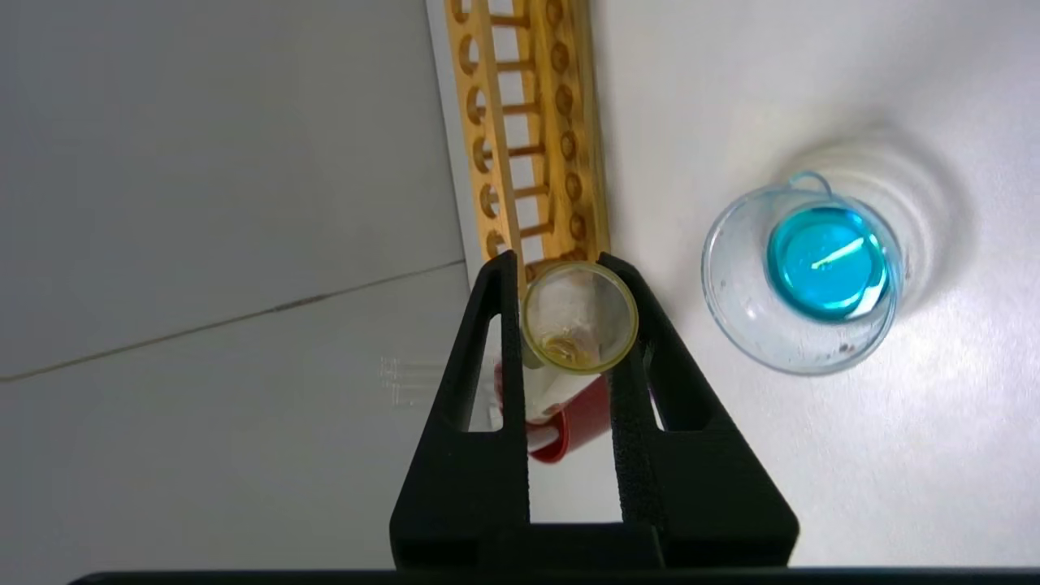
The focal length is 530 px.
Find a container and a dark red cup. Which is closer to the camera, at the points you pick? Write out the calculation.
Container: pixel (805, 280), depth ≈ 26.7 cm
Dark red cup: pixel (582, 422), depth ≈ 33.4 cm
Comparison: 26.7 < 33.4
Answer: container
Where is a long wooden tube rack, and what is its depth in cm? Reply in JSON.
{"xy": [529, 123], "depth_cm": 39.4}
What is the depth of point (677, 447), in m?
0.078
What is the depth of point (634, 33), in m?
0.318
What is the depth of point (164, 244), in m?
0.407
